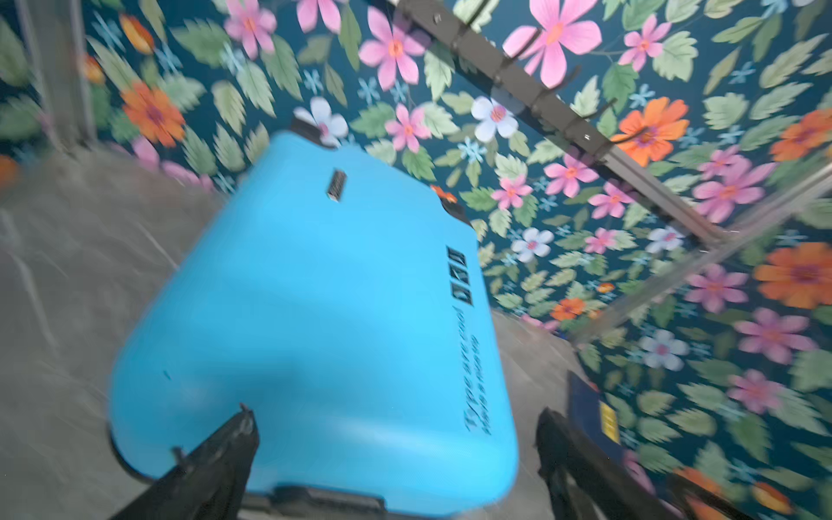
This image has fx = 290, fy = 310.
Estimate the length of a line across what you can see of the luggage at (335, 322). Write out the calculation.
Actual size ≈ 27.6 cm
Opposite edges: (159, 295), (496, 348)
Size in the image = √((496 − 159)² + (348 − 295)²) = 341 px
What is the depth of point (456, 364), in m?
0.25
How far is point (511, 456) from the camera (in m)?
0.23
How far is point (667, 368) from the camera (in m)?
0.67
